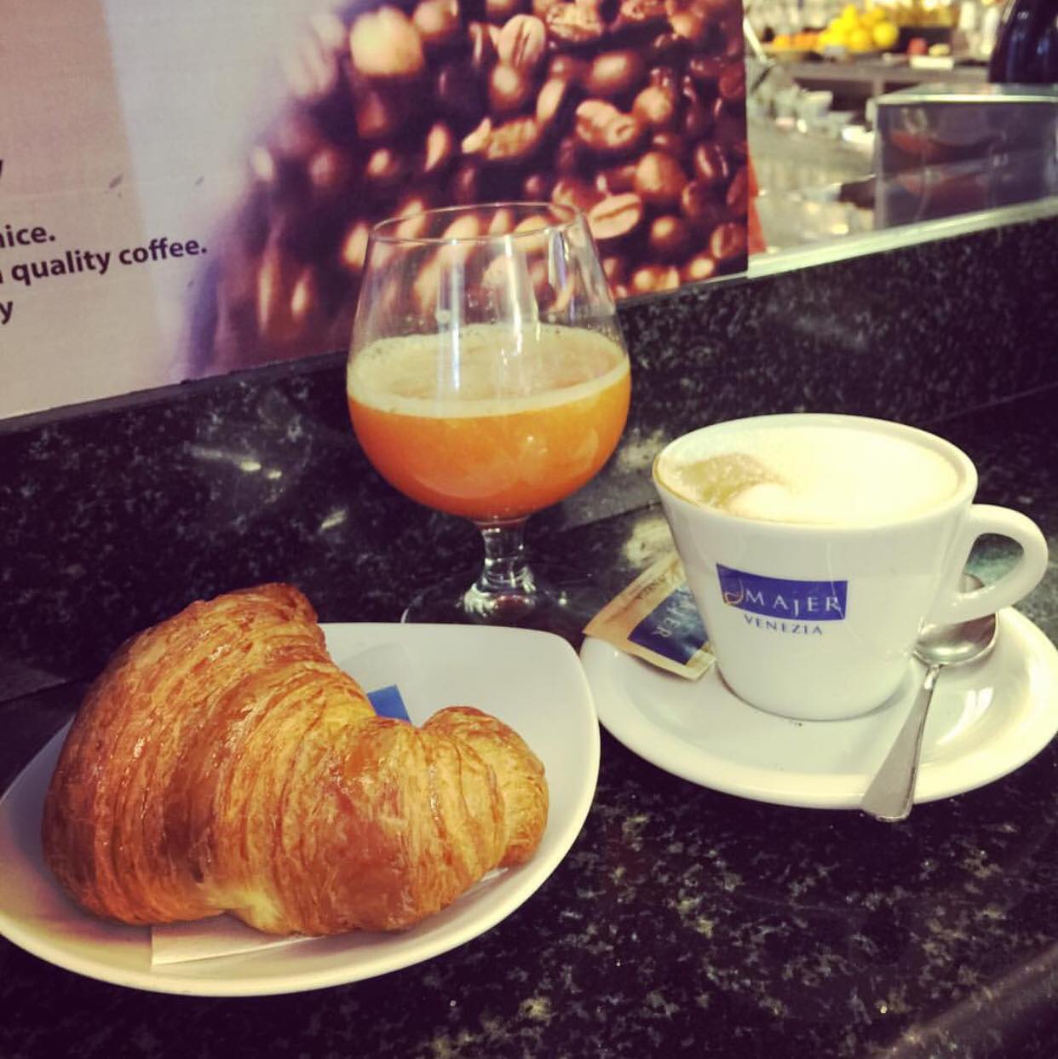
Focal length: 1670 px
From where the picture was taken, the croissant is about 16.7 in away.
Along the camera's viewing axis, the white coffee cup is 18.2 in out.
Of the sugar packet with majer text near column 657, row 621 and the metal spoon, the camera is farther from the sugar packet with majer text.
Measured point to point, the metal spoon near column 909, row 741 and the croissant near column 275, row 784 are 7.0 in apart.
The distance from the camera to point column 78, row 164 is 20.5 in.
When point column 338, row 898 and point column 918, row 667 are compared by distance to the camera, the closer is point column 338, row 898.
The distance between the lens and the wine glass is 21.2 in.
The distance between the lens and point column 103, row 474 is 21.8 in.
